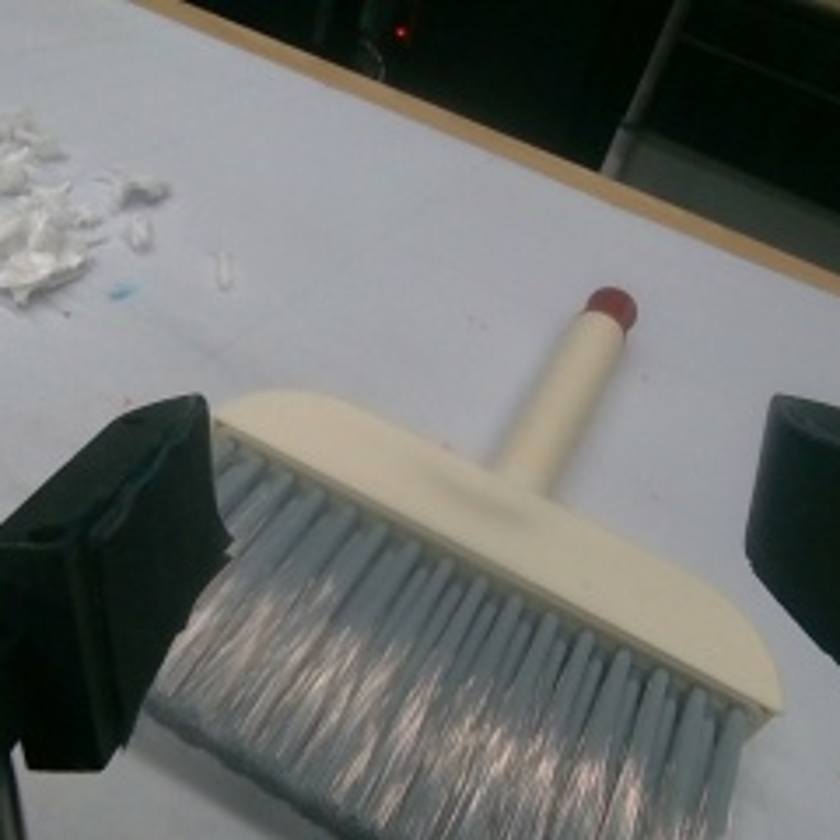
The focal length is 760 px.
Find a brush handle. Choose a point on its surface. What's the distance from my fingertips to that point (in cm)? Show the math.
Where the fingertips would meet: pixel (482, 464), depth ≈ 11.2 cm
Brush handle: pixel (554, 414), depth ≈ 26.7 cm
Ahead = object depth − fingertip depth = 26.7 − 11.2 = 15.5 cm
Right of the fingertips ≈ 3.8 cm
Down from the fingertips ≈ -0.8 cm
Distance = √(ahead² + right² + down²) = √(15.5² + 3.8² + (-0.8)²) = 16.0 cm
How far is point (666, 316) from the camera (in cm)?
36.2
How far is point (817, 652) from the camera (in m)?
0.228
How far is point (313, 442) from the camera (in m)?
0.215
